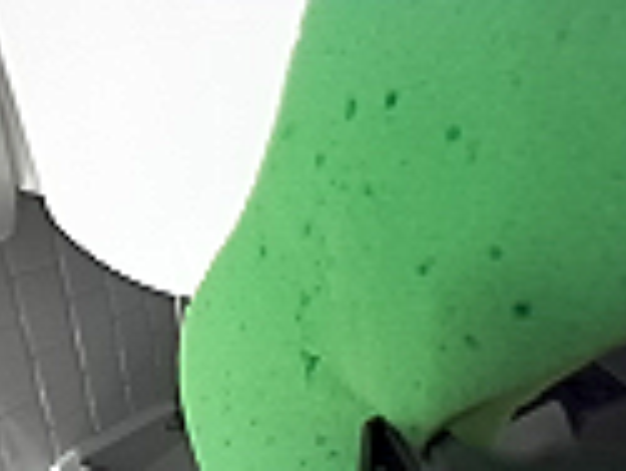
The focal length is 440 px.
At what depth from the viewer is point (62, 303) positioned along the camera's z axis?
2.691 ft

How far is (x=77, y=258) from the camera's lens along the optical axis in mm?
829

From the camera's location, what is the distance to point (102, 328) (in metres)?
0.899

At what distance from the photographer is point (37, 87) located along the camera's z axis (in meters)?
0.384

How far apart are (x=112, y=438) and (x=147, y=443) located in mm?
101

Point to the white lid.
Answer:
(152, 112)

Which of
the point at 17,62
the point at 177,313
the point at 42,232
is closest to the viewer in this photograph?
the point at 17,62

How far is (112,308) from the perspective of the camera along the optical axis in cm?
90.7

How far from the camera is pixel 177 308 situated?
1.046 metres

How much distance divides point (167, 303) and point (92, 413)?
0.268 metres

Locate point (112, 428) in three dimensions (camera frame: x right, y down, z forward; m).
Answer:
(-0.437, 0.422, 0.960)

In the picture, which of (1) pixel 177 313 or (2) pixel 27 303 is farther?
(1) pixel 177 313

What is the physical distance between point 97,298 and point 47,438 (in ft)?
0.923

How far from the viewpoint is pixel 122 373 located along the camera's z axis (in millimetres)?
959

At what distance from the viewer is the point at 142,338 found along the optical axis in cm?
98.3

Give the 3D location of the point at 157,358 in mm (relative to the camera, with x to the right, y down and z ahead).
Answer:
(-362, 287, 1026)

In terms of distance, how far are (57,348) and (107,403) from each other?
0.191 meters

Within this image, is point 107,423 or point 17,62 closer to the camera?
point 17,62
